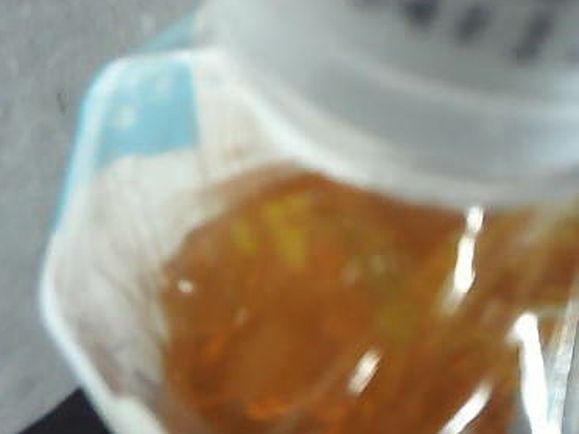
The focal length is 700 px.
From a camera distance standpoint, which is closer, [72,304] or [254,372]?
[254,372]

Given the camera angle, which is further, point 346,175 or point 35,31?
point 35,31

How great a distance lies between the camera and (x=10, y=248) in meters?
0.464

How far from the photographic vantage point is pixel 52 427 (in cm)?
8.8

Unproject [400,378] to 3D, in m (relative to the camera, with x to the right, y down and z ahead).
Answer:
(0.017, 0.024, 0.108)

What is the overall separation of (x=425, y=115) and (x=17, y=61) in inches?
13.69

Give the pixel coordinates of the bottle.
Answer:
(430,327)

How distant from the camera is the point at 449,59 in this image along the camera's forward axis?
259 millimetres

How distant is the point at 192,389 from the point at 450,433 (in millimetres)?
38

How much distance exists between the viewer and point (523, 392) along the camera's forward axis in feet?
0.294

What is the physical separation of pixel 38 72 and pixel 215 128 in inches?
12.02

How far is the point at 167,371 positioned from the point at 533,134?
0.199 metres

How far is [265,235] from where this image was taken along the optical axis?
16.9 cm

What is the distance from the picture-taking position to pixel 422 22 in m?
0.269

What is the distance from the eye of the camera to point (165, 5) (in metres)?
0.434

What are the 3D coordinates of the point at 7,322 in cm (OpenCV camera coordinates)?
(-17.4, 6.4, 45.2)

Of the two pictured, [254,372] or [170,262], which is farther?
[170,262]

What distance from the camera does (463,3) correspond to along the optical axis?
0.264 m
